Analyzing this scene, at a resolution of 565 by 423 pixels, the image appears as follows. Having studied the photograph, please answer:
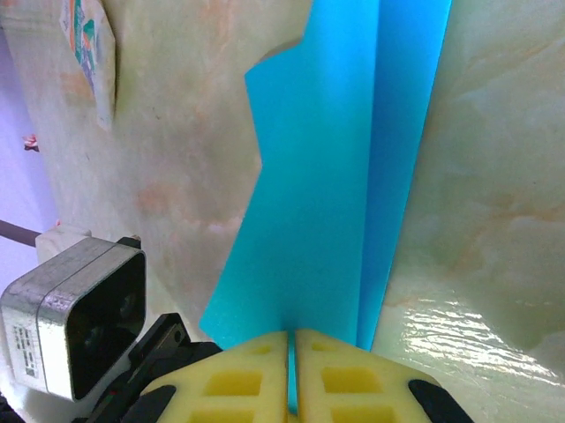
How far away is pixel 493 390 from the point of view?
0.09 meters

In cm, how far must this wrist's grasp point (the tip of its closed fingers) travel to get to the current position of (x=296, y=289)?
2.7

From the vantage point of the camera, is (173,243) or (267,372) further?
(173,243)

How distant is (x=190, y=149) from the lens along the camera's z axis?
0.623 feet

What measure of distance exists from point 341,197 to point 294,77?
0.04 m

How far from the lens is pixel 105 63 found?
22.4 centimetres

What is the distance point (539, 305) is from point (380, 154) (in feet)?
0.18

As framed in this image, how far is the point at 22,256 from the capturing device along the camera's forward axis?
2.041 ft

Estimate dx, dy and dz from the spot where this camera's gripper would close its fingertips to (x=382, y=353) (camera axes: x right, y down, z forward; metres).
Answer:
(0.033, 0.013, 0.027)

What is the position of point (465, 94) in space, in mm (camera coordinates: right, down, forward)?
(44, -28, 83)

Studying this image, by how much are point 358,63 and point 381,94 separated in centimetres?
1.1

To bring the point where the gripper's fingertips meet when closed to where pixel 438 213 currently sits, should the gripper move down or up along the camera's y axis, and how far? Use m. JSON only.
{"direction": "up", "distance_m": 0.036}

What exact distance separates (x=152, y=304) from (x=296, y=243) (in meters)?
0.23

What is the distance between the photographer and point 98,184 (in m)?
0.35

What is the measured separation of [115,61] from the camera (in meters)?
0.24

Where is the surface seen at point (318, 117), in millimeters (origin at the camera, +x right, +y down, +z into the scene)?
(10, -29, 106)

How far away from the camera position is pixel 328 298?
0.369ft

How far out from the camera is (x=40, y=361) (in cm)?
10.5

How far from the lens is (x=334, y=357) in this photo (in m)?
0.07

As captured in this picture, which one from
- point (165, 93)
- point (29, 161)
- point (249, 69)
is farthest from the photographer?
point (29, 161)

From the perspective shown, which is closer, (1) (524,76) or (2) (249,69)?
(1) (524,76)

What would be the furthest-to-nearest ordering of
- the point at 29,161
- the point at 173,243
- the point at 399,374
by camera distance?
the point at 29,161 → the point at 173,243 → the point at 399,374

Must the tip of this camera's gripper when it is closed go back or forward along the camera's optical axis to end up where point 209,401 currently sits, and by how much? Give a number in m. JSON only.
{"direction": "back", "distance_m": 0.033}

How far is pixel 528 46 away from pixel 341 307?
3.31 inches

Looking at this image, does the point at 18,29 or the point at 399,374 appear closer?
the point at 399,374

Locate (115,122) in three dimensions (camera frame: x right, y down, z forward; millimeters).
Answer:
(-135, -71, 272)

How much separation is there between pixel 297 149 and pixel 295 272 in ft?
0.14
